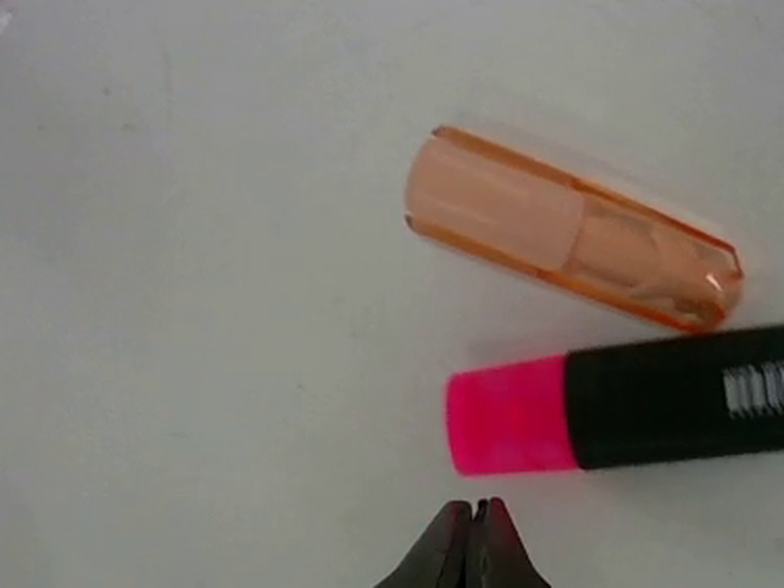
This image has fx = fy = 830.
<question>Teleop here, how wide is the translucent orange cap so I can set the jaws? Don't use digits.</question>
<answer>Two centimetres.</answer>
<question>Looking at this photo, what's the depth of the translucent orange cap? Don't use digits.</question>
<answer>Nineteen centimetres.</answer>
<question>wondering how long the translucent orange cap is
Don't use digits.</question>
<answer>Eight centimetres.</answer>
